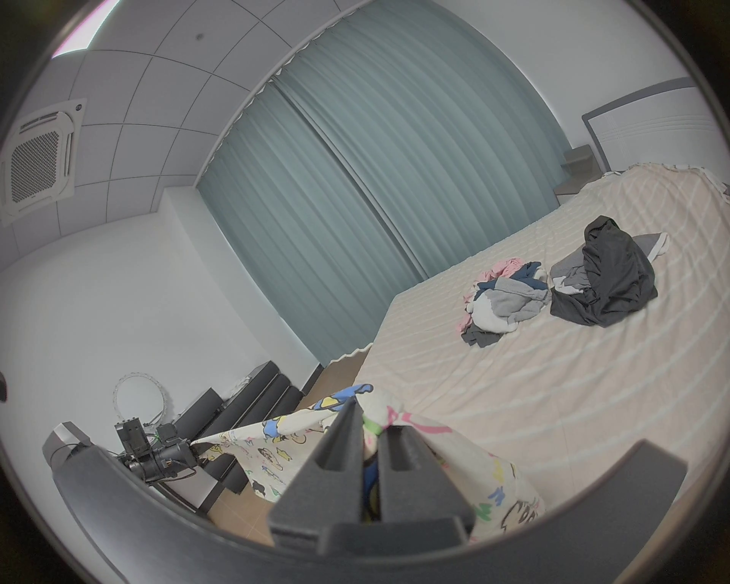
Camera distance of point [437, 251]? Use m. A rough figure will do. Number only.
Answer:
1.5
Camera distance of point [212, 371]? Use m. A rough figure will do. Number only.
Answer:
1.6
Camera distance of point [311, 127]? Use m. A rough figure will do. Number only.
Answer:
1.4
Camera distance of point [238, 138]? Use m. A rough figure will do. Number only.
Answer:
1.5
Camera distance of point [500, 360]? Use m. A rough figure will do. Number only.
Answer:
0.5
